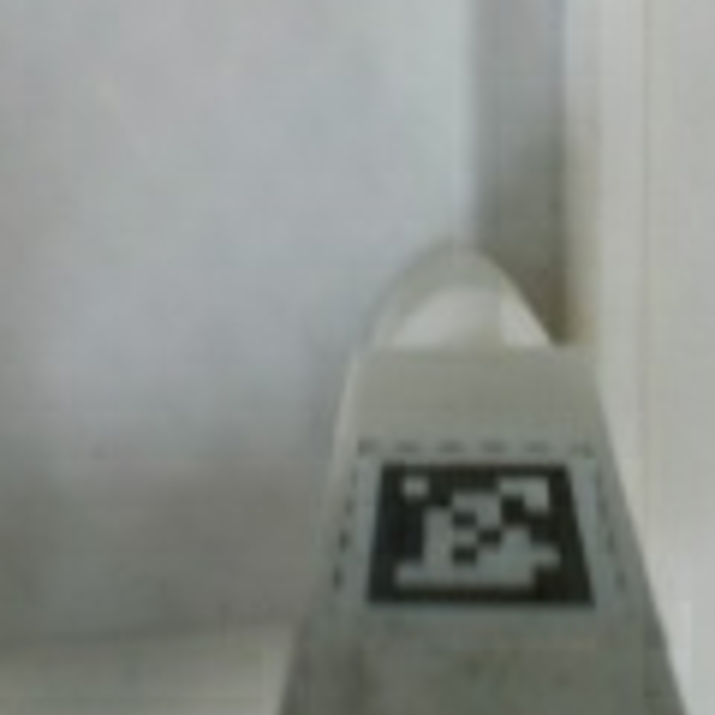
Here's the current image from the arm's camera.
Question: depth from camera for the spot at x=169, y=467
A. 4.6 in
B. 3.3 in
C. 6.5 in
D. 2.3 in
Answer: C.

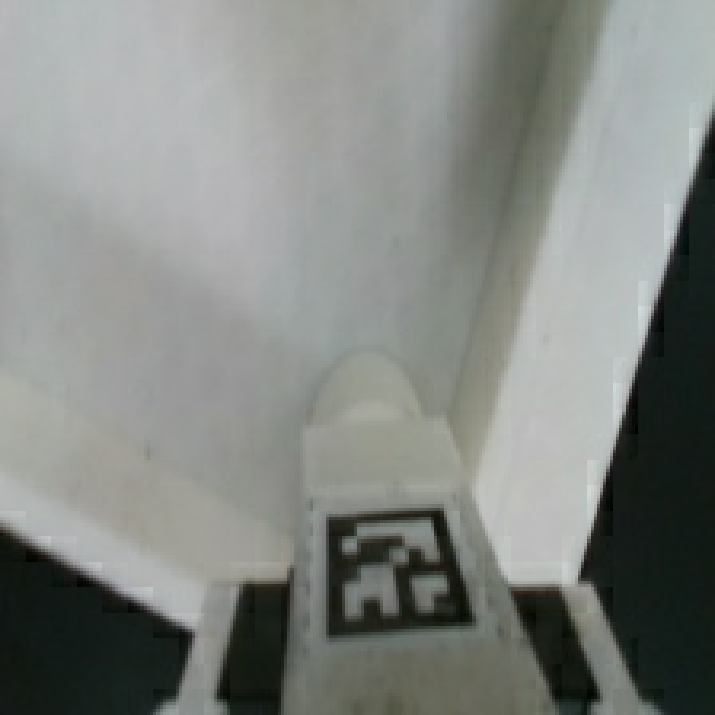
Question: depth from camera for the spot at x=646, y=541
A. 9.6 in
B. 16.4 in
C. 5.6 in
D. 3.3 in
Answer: C.

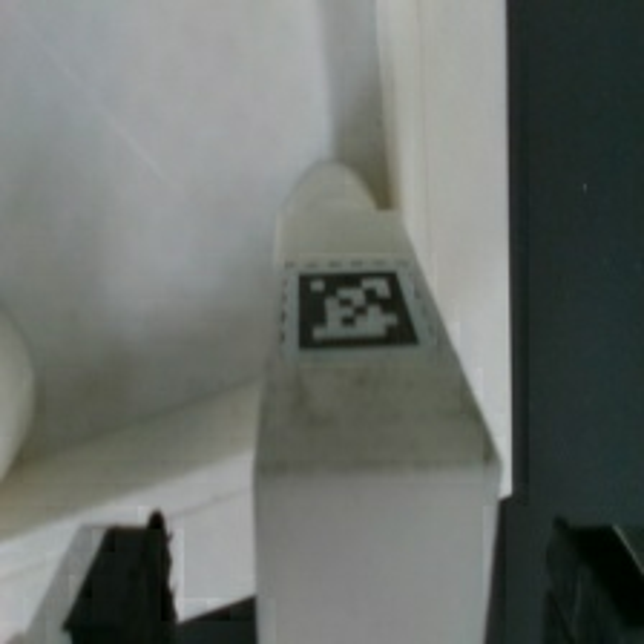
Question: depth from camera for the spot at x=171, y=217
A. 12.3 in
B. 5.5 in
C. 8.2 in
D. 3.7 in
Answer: B.

